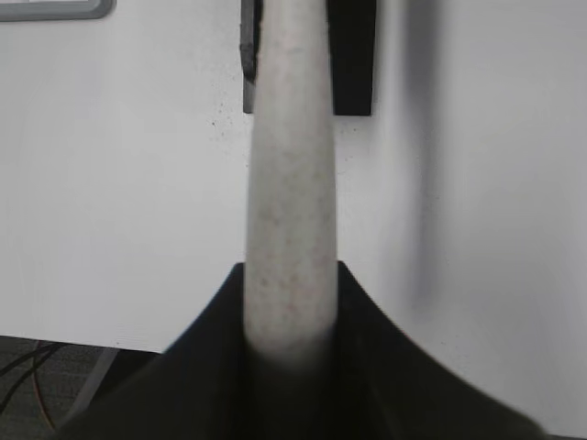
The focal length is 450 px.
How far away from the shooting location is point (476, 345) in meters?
0.277

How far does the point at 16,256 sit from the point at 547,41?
36.5cm

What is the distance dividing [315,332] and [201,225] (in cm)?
21.6

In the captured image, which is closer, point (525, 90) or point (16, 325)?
point (525, 90)

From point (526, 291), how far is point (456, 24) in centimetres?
16.3

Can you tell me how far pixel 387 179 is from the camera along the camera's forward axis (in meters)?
0.276

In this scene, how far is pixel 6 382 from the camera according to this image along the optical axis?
1.172m

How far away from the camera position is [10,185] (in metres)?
0.311

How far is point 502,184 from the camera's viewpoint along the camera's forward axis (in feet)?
0.878

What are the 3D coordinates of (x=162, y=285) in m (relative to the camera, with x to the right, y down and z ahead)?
(-0.089, 0.055, 0.302)

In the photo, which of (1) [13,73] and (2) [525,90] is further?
(1) [13,73]

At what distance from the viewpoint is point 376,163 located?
27.7 cm

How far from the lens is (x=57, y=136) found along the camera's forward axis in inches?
11.97

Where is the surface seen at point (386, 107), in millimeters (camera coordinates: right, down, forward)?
(55, -58, 273)

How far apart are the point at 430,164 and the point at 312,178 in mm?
199

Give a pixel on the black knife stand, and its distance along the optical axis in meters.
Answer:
(353,55), 0.270 meters

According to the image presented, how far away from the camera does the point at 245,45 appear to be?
0.893 ft

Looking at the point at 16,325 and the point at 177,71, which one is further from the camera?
the point at 16,325
